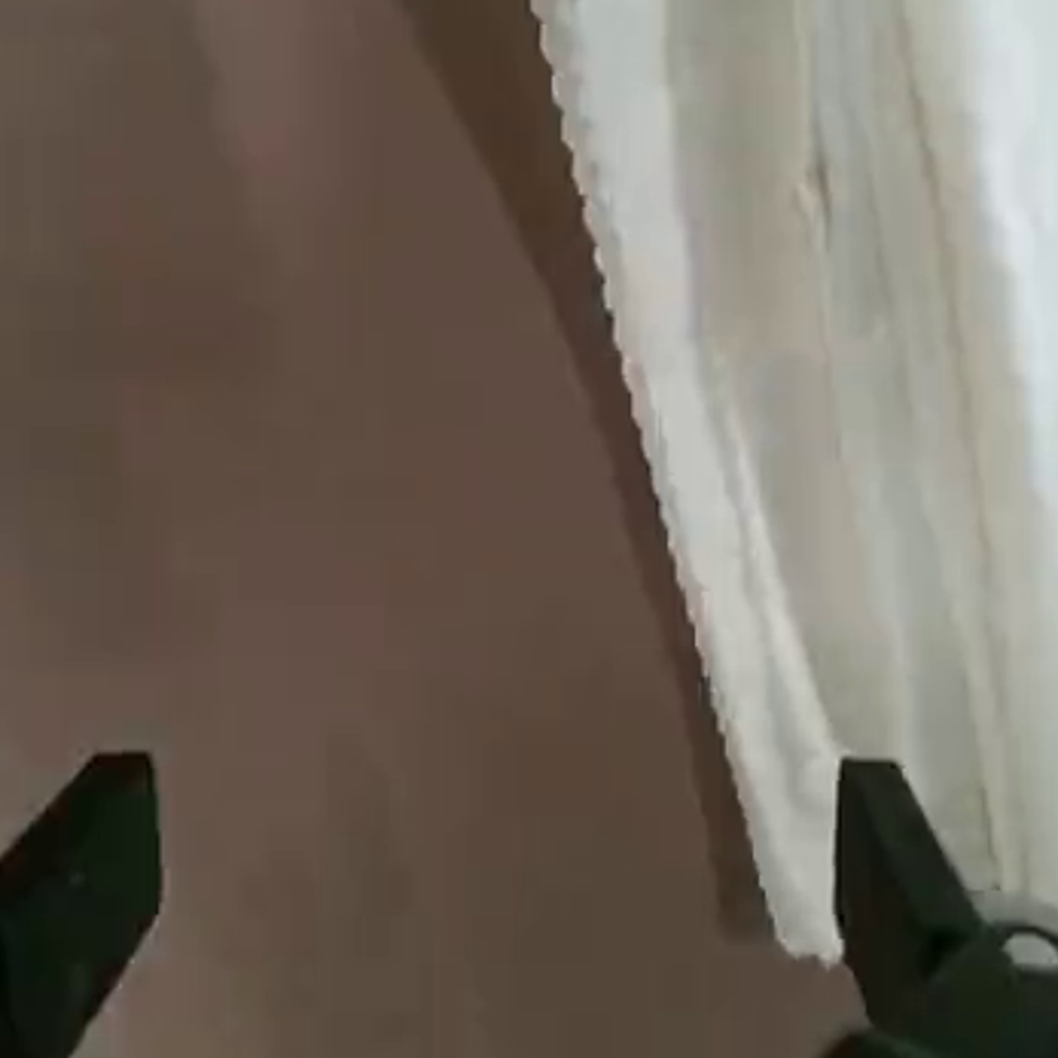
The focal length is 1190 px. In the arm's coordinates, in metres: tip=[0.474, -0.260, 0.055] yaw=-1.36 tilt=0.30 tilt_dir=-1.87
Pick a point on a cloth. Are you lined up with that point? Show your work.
Cloth: pixel (1044, 71)
Spot straight below the gripper: (439, 595)
Offset right in the image ≈ 0.098 m
Offset up in the image ≈ 0.089 m
Image right, in the arm's axes = (cos(yaw), sin(yaw)) = (cos(-1.36), sin(-1.36)) = (0.209, -0.978)
Image up, in the arm's axes = (-sin(yaw), cos(yaw)) = (0.978, 0.209)
Move = offset right × image right + offset up × image up = 0.098 × (0.209, -0.978) + 0.089 × (0.978, 0.209) = (0.108, -0.077) m
New position = tip + move = (0.474, -0.260) + (0.108, -0.077) = (0.582, -0.337) m
Distance to move = √(0.108² + (-0.077)²) = 0.133 m
Lined up (within 0.02 m)? 0.133 ≥ 0.02, so no
